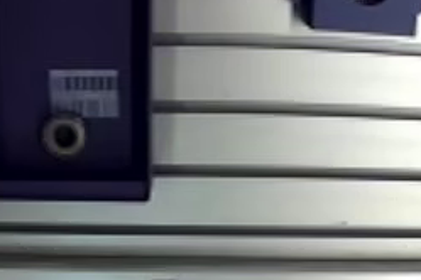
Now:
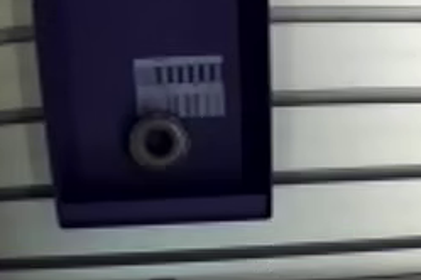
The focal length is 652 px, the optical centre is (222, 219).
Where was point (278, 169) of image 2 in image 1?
[158, 162]
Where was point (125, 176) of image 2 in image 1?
[38, 161]
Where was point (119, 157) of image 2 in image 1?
[34, 146]
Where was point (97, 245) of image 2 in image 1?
[18, 215]
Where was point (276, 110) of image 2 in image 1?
[158, 115]
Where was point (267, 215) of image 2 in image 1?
[146, 198]
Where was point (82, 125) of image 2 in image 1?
[8, 119]
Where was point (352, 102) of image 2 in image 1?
[225, 111]
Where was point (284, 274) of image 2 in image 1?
[167, 250]
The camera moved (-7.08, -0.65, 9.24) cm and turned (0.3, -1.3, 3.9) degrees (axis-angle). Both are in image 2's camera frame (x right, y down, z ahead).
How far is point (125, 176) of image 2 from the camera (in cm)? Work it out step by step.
Match in image 1: (38, 161)
Lens distortion: too large to triangulate
Depth by eye: about 38.5 cm
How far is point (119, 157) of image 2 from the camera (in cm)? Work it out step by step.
Match in image 1: (34, 146)
Lens distortion: too large to triangulate
Depth by eye: about 38.2 cm
